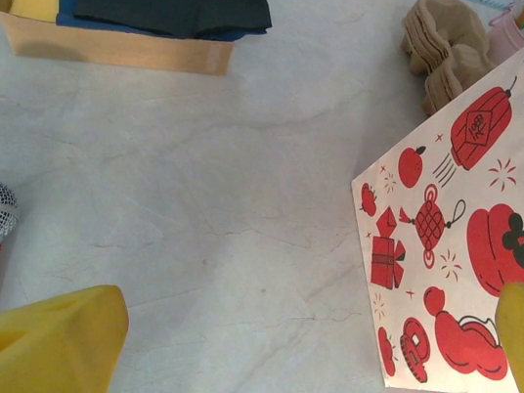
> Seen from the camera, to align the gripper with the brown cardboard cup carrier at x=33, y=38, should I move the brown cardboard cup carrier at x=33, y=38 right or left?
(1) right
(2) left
1
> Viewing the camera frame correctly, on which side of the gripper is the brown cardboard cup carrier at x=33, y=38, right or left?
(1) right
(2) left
2
